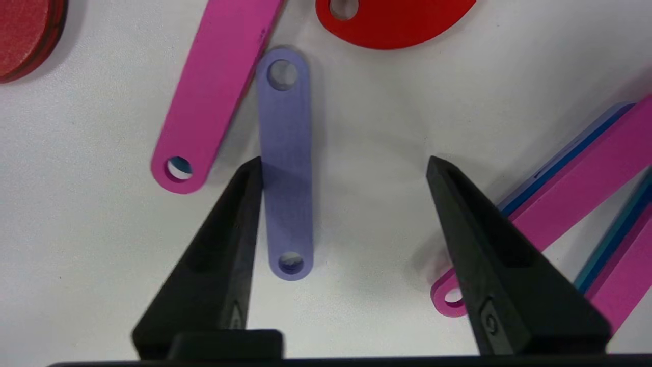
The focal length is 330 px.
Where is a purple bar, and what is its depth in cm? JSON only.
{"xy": [285, 163], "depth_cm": 12.0}
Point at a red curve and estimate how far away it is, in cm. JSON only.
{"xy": [392, 23], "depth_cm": 10.6}
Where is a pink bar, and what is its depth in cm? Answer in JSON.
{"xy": [219, 92], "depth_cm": 10.7}
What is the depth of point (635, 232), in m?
0.127
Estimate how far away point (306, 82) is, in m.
0.111
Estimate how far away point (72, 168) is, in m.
0.124
